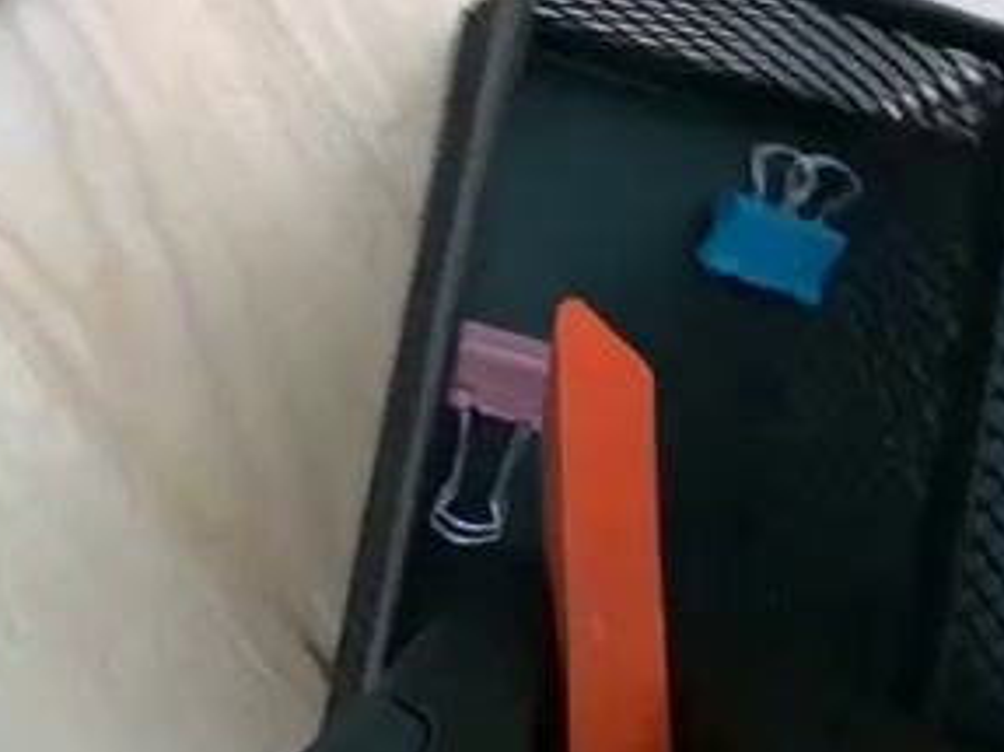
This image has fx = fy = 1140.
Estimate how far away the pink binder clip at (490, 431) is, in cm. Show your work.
Real size ≈ 2.5 cm
Endpoints: (472, 543), (507, 333)
Size in pixels = √((507 − 472)² + (543 − 333)²) = 213 px
Depth = focal length × real size ÷ size in pixels = 1140 × 2.5 ÷ 213 = 13.4 cm
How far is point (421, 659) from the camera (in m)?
0.080
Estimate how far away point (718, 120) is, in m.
0.140
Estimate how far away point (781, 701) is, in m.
0.075
